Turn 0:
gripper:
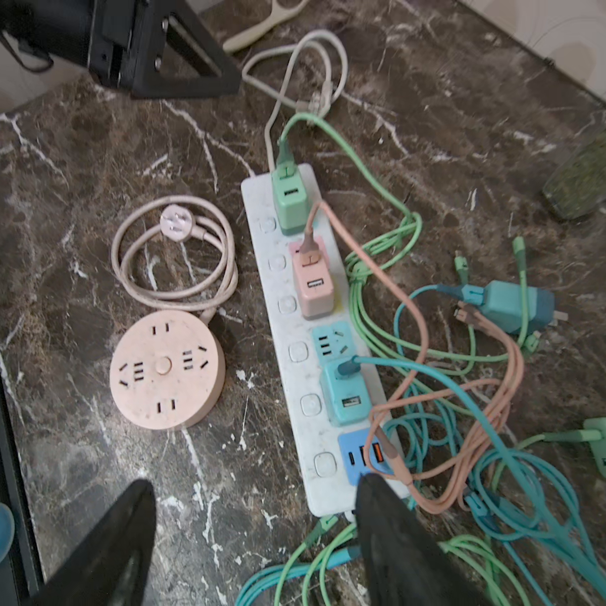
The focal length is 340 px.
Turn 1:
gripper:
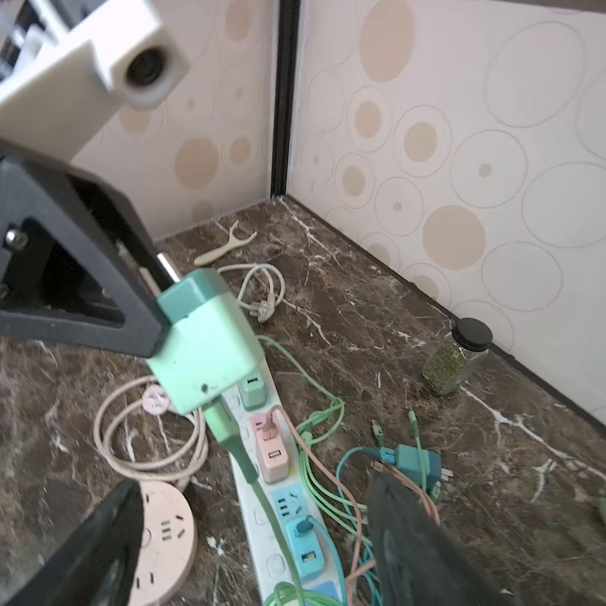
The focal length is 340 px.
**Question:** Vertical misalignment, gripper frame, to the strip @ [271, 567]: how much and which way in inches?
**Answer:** You need 10.6 inches down.

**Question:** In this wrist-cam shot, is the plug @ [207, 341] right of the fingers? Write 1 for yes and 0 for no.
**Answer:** 0

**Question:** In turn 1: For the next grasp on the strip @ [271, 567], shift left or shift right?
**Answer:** It's right for the strip @ [271, 567].

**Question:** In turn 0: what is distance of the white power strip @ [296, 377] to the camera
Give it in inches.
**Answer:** About 11.2 inches.

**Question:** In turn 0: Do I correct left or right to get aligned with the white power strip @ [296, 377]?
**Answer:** Right, no doubt.

